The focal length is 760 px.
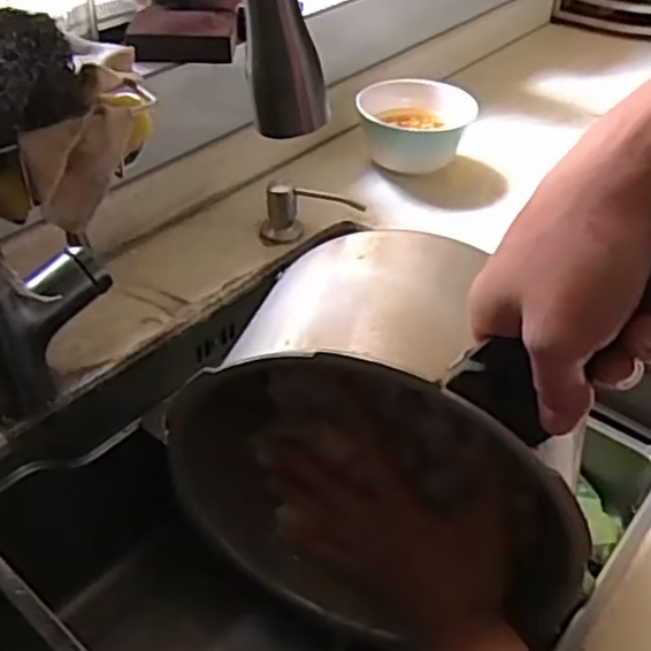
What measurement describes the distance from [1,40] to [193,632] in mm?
496

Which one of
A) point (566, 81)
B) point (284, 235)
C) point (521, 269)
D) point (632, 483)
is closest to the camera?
point (521, 269)

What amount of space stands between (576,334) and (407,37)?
950mm

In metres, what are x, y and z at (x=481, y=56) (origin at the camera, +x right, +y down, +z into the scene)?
(0.224, -0.389, 1.091)

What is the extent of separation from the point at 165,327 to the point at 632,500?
42.0 cm

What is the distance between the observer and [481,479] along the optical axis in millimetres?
499

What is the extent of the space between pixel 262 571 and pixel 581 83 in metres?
0.819

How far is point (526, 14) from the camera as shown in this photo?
1.198 m

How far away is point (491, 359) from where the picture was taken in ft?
1.171

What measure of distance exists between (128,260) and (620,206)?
0.498 m

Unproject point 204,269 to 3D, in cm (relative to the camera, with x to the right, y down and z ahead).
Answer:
(-11.1, -5.1, 67.9)

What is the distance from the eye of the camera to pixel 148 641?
0.626 metres

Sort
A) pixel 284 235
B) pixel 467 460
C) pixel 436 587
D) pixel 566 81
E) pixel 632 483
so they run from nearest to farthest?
pixel 436 587 < pixel 467 460 < pixel 632 483 < pixel 284 235 < pixel 566 81

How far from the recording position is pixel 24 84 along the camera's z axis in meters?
0.317

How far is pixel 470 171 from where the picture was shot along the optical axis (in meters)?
0.841

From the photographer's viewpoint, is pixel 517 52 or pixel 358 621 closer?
pixel 358 621

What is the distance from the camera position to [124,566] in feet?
2.227

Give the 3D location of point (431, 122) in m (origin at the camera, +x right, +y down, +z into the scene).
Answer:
(0.120, -0.230, 0.854)

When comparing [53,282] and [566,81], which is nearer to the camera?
[53,282]

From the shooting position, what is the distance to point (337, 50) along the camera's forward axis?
1.121 metres

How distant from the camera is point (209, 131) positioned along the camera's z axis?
956mm

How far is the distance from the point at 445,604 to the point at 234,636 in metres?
0.267

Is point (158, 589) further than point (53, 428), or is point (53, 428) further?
point (158, 589)
